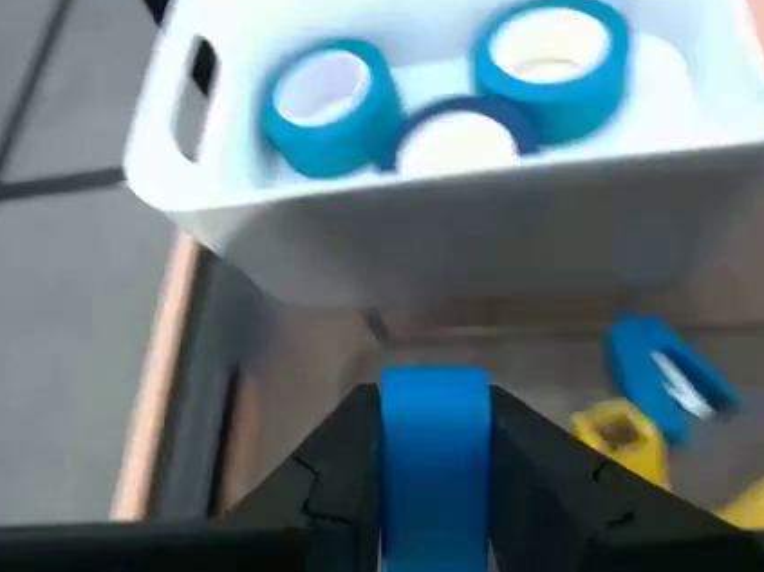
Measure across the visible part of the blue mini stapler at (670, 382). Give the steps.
Actual size ≈ 3.7 cm
Opposite edges: (615, 323), (701, 415)
Apparent size = √((701 - 615)² + (415 - 323)²) = 126 px
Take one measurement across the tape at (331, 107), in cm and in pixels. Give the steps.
Actual size ≈ 5.9 cm
Opposite edges: (264, 132), (395, 86)
Apparent size = √((395 - 264)² + (132 - 86)²) = 139 px
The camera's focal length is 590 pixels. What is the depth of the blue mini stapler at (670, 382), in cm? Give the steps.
Distance from the camera = focal length · actual size / apparent size = 590 · 3.7 / 126 = 17.3 cm
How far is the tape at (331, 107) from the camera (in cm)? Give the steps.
Distance from the camera = focal length · actual size / apparent size = 590 · 5.9 / 139 = 25.0 cm
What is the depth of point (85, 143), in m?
1.621
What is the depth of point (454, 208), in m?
0.161
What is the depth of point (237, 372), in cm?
22.9
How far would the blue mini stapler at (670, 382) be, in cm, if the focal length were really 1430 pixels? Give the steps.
Distance from the camera = focal length · actual size / apparent size = 1430 · 3.7 / 126 = 42.0 cm
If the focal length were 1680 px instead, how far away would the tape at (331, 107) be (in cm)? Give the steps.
Distance from the camera = focal length · actual size / apparent size = 1680 · 5.9 / 139 = 71.3 cm
